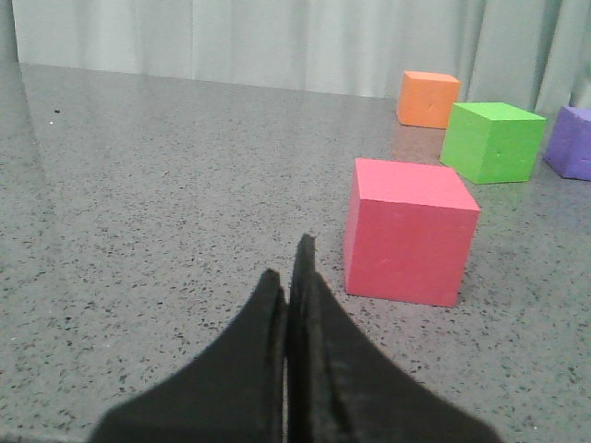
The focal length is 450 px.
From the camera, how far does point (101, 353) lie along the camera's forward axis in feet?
0.66

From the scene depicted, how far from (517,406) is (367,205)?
109 millimetres

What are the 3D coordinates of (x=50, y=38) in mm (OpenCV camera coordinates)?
(-397, -263, 737)

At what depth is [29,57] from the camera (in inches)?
29.65

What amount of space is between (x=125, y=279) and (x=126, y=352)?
0.185 ft

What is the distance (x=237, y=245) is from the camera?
0.957 feet

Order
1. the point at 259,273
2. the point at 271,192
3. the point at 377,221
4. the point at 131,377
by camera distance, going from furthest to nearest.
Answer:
the point at 271,192, the point at 259,273, the point at 377,221, the point at 131,377

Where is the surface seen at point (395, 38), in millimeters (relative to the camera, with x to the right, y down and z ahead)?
(154, -252, 704)

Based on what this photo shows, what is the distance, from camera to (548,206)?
0.39 metres

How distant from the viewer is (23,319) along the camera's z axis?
21.6 centimetres

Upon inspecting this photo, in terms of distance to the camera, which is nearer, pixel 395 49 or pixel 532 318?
pixel 532 318

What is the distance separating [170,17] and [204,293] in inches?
23.28

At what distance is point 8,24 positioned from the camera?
2.404 ft

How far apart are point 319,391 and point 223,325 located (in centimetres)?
16.1

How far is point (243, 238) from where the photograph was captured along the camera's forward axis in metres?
0.30

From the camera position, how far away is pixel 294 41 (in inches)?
28.19

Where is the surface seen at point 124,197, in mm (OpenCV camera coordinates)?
(-129, -3, 342)

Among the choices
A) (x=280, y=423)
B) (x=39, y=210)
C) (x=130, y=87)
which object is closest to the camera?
(x=280, y=423)

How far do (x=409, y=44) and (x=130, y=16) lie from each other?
17.18 inches

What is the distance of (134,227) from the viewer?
302 millimetres

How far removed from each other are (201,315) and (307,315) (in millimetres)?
151

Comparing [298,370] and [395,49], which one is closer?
[298,370]

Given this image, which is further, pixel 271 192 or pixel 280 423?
pixel 271 192
